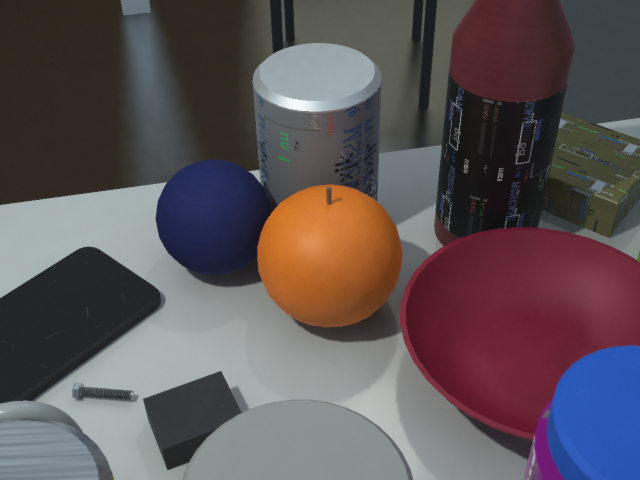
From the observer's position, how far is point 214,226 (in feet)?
1.512

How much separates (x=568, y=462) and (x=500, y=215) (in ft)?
0.847

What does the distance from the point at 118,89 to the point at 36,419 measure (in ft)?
6.952

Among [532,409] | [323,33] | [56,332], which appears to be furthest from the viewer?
[323,33]

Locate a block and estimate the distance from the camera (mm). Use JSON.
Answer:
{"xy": [189, 416], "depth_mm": 406}

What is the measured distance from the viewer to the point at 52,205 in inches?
22.09

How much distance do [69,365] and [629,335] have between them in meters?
0.303

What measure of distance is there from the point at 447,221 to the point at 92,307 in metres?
0.217

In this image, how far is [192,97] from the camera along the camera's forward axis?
2.268 m

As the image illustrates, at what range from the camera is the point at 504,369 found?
1.450 ft

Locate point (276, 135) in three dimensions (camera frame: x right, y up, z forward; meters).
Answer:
(-0.025, 0.059, 0.468)

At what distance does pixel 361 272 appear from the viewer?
427 millimetres

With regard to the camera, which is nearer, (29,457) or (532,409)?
(29,457)

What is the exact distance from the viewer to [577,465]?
0.780 ft

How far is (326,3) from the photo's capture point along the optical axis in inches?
106.09

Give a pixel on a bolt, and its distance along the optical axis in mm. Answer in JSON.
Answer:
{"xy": [100, 392], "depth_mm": 433}

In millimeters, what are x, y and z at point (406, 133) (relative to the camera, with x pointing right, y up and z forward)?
(221, 272, 2119)

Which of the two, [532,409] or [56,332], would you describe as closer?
[532,409]

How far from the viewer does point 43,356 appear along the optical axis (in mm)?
448
